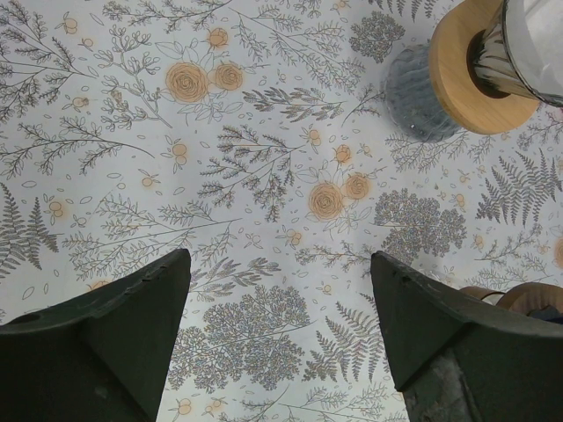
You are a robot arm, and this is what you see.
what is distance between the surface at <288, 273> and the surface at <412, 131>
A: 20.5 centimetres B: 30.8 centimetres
A: 20.5 centimetres
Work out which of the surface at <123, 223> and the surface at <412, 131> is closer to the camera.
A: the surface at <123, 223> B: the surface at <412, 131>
A: the surface at <123, 223>
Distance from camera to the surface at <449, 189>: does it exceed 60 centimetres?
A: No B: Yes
A: No
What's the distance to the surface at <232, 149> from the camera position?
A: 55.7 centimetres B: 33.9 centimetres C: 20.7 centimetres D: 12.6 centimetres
B: 33.9 centimetres
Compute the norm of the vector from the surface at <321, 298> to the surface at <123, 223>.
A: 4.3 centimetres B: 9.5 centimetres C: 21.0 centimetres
C: 21.0 centimetres
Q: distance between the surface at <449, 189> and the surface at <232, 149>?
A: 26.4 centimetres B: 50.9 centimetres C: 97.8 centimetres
A: 26.4 centimetres
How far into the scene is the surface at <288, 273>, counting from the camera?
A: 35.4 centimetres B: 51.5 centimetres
A: 35.4 centimetres
